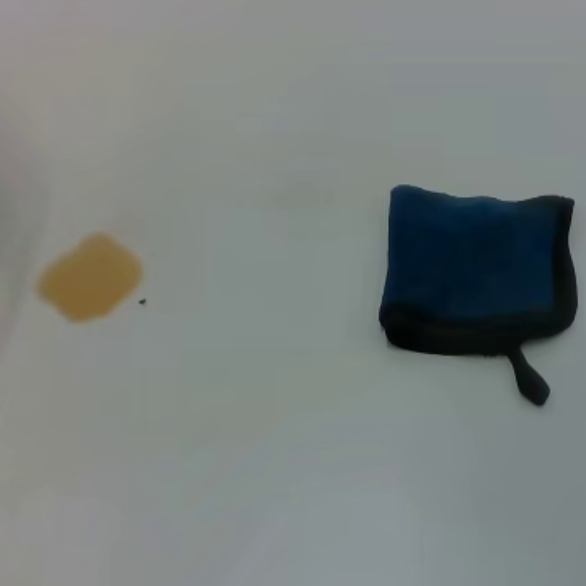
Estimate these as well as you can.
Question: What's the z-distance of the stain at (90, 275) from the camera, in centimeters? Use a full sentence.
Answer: The stain at (90, 275) lies at roughly 60.6cm from the camera.

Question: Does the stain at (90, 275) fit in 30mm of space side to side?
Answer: no

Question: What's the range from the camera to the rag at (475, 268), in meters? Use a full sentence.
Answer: The camera is separated from the rag at (475, 268) by 0.583m.

